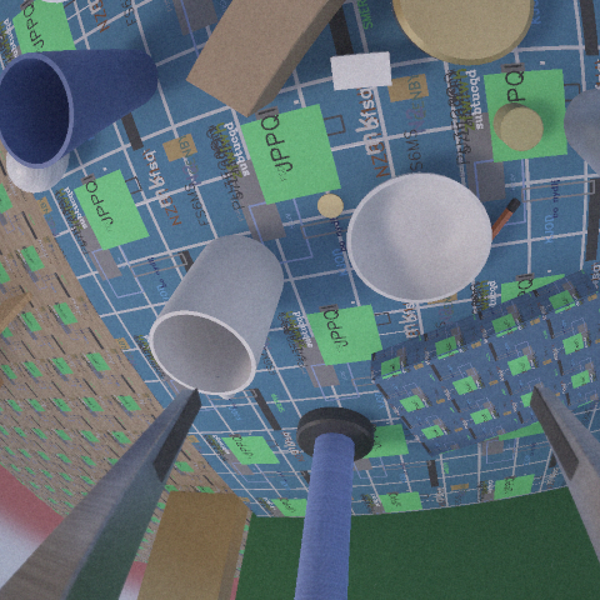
The horizontal offset in the image from the tool tip to the box @ (x=259, y=49) is 6 centimeters left.
The horizontal offset in the image from the tool tip to the cup @ (x=44, y=101) is 20 centimeters left.
The horizontal offset in the image from the tool tip to the bowl @ (x=419, y=238) is 4 centimeters right.
The horizontal offset in the image from the tool tip to the mug @ (x=228, y=298) is 9 centimeters left.
The horizontal offset in the image from the tool tip to the cylinder @ (x=518, y=126) is 10 centimeters right.
The horizontal offset in the image from the tool tip to the spot at (x=39, y=108) is 20 centimeters left.
Aligning the TCP with the coin @ (x=330, y=205) requires a shift to the left.
